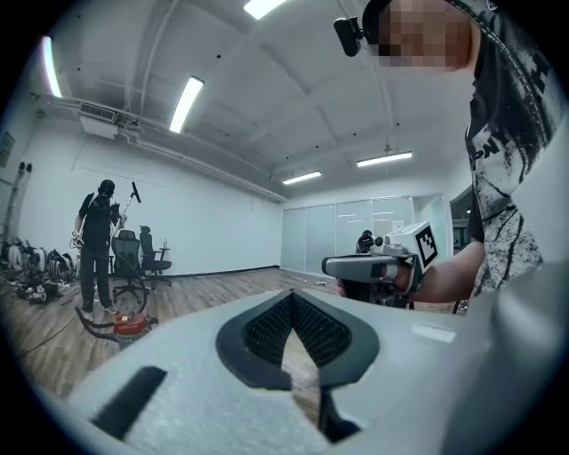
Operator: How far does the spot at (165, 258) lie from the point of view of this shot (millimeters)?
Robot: The depth is 2473 mm.
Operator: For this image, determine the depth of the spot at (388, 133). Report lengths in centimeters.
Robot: Approximately 249.4 cm.
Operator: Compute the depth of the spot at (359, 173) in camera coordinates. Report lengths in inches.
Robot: 154.1 in or so.
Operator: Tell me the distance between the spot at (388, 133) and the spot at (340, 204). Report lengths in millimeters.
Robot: About 2445 mm.
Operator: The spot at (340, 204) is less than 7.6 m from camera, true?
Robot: Yep.
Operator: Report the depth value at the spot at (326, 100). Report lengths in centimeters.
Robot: The camera is 215.0 cm from the spot at (326, 100).
